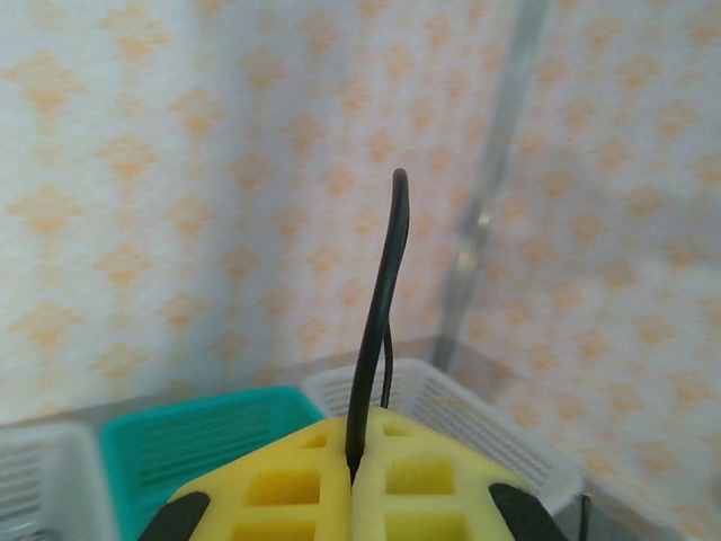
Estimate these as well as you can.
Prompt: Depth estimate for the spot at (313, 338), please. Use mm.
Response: That's 729 mm.

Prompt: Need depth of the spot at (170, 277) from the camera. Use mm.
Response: 542 mm or so.

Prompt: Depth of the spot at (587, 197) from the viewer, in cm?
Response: The camera is 74.0 cm from the spot at (587, 197).

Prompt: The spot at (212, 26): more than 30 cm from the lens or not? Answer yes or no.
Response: yes

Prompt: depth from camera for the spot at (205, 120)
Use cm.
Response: I'd say 50.7 cm.

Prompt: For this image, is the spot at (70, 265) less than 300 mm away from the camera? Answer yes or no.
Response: no

